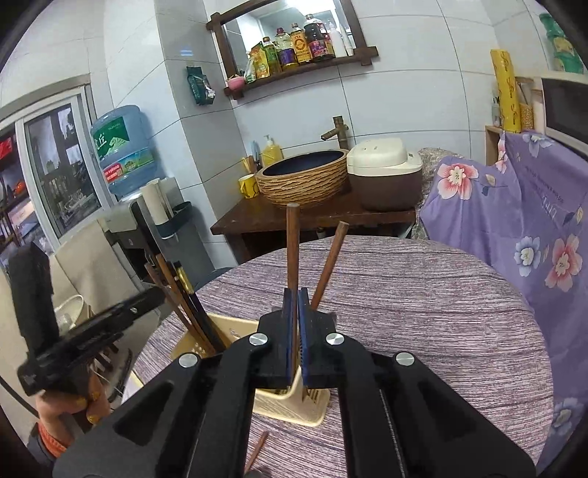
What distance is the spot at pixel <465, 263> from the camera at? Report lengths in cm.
36 centimetres
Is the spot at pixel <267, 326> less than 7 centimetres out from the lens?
nope
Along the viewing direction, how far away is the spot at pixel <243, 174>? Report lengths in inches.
45 inches
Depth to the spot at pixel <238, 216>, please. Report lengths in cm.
93 centimetres
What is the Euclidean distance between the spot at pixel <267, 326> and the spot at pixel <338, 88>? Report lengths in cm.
108 centimetres
